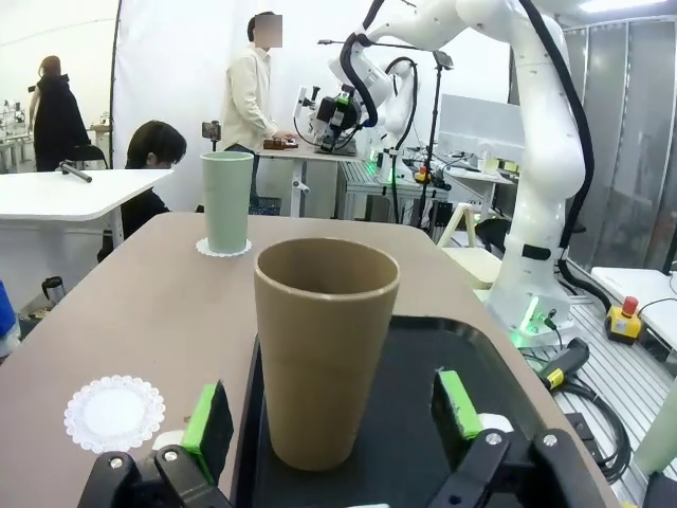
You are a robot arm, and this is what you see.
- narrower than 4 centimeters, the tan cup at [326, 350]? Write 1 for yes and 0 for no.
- 0
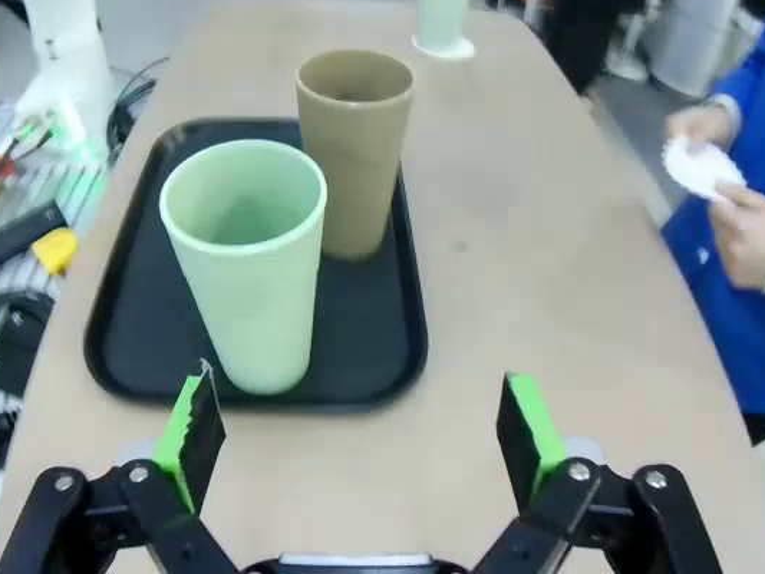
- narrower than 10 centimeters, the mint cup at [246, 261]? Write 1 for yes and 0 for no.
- 1
